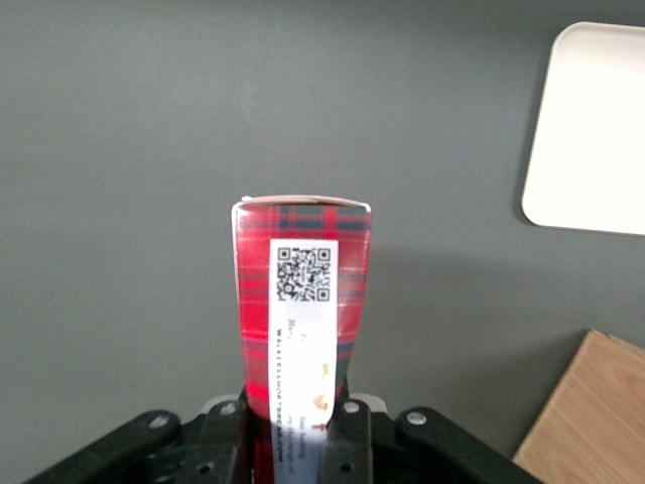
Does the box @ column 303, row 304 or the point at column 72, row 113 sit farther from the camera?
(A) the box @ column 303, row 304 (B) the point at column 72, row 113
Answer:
B
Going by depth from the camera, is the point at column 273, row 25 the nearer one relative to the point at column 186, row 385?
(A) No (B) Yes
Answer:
B
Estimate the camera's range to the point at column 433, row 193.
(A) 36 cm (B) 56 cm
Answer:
B
